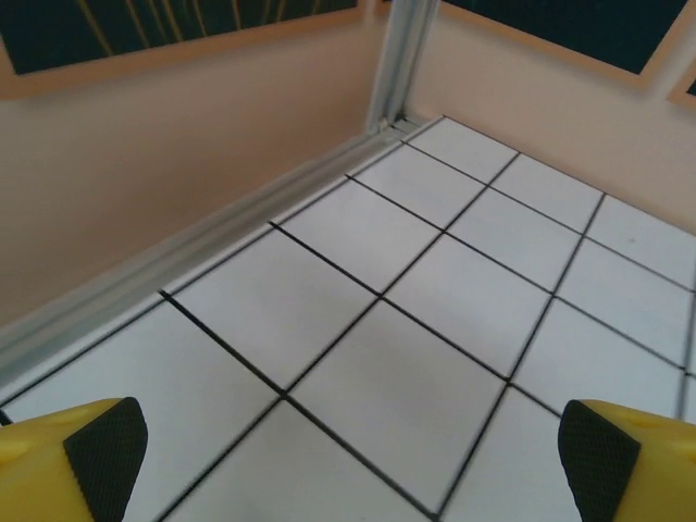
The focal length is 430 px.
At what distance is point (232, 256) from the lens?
306 millimetres

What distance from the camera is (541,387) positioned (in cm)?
27.1

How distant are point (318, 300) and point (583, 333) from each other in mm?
194

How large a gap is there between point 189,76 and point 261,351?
0.195 meters

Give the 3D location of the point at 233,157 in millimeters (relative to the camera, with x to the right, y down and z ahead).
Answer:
(-97, -91, 368)

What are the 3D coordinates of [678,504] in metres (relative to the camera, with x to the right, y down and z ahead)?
(0.048, 0.035, 0.062)

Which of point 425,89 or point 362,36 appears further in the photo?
point 425,89

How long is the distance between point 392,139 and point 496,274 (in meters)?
0.209

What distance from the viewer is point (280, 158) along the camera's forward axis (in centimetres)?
42.3

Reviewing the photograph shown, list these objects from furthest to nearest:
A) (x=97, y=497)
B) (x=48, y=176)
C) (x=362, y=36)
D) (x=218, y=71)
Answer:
(x=362, y=36), (x=218, y=71), (x=48, y=176), (x=97, y=497)

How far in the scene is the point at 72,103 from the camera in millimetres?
241

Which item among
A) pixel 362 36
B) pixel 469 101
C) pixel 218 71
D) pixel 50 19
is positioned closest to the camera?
pixel 50 19

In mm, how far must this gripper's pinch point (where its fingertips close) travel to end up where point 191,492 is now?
148

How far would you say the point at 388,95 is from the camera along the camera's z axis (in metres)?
0.528

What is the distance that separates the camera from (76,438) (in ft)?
0.238

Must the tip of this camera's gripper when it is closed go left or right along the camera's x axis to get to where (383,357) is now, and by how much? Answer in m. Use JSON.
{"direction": "right", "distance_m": 0.022}

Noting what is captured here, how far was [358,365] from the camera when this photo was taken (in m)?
0.260

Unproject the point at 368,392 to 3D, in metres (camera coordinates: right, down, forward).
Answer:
(0.013, 0.075, 0.250)

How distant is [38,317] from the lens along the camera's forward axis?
0.815 ft

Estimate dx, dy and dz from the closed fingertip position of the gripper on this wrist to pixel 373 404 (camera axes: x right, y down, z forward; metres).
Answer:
(0.014, 0.046, 0.151)

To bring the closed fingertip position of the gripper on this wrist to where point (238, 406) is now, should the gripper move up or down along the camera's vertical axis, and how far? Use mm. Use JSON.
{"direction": "down", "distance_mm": 43}

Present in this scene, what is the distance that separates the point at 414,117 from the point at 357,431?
426mm

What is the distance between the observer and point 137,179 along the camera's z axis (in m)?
0.298

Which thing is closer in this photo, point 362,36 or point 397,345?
point 397,345

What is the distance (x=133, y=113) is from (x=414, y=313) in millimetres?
227

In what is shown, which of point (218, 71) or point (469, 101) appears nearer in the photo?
point (218, 71)

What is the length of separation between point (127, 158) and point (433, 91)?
37.4 centimetres
